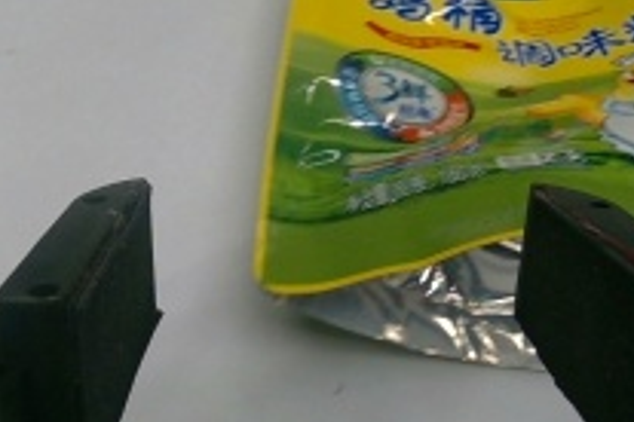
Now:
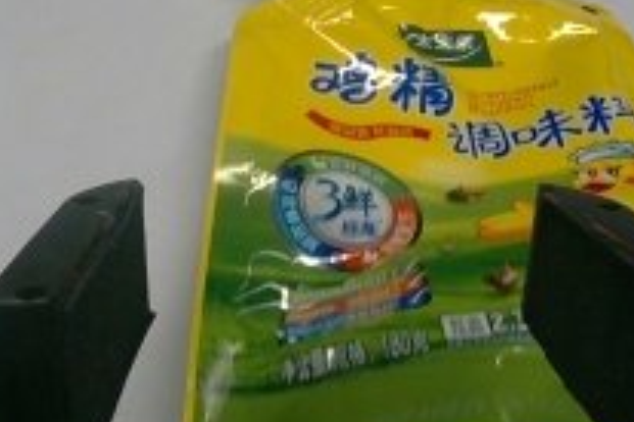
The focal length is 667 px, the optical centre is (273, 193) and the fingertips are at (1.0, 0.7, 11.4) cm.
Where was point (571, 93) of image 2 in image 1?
[614, 15]
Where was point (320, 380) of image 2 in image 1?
[382, 207]
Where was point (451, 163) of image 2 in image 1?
[500, 69]
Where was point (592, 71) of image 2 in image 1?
out of view
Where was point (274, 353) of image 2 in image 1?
[339, 192]
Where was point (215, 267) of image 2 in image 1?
[284, 130]
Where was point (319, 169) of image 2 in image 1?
[378, 64]
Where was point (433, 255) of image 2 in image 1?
[484, 128]
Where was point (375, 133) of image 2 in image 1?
[428, 43]
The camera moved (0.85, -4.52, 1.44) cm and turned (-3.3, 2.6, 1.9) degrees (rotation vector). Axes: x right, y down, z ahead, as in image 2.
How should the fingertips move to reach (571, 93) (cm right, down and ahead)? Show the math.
Same point in image 1: (614, 15)
Lens distortion: small
Corrected for the turn = (614, 15) rotated by (3.3, -2.6, -1.9) degrees = (576, -33)
Shift in y = -33 − 93 = -126 px
Pixels from centre = -33 − 193 = -226 px
Depth = (focal length × move down − pixels from centre × move ahead) ÷ shift = (667 × (-4.52) − (-226) × 1.44) ÷ (-126) = (-3014.84 − (-325.44)) ÷ (-126) = -2689.4 ÷ (-126) = 21.3 cm
Right of the camera = (x − centre x) × depth ÷ focal length = (571 − 273) × 21.3 ÷ 667 = 9.5 cm
Down from the camera = (y − centre y) × depth ÷ focal length = (93 − 193) × 21.3 ÷ 667 = -3.2 cm
Offset = (right, down, depth) − fingertips = (9.5, -3.2, 21.3) − (1.0, 0.7, 11.4) = (8.5, -3.9, 9.9) cm
Between the fingers? no
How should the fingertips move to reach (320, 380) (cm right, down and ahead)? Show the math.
Same point in image 1: (382, 207)
Lens distortion: small
Corrected for the turn = (382, 207) rotated by (3.3, -2.6, -1.9) degrees = (351, 166)
Shift in y = 166 − 380 = -214 px
Pixels from centre = 166 − 193 = -27 px
Depth = (focal length × move down − pixels from centre × move ahead) ÷ shift = (667 × (-4.52) − (-27) × 1.44) ÷ (-214) = (-3014.84 − (-38.88)) ÷ (-214) = -2975.96 ÷ (-214) = 13.9 cm
Right of the camera = (x − centre x) × depth ÷ focal length = (320 − 273) × 13.9 ÷ 667 = 1.0 cm
Down from the camera = (y − centre y) × depth ÷ focal length = (380 − 193) × 13.9 ÷ 667 = 3.9 cm
Offset = (right, down, depth) − fingertips = (1.0, 3.9, 13.9) − (1.0, 0.7, 11.4) = (0.0, 3.2, 2.5) cm
Between the fingers? no
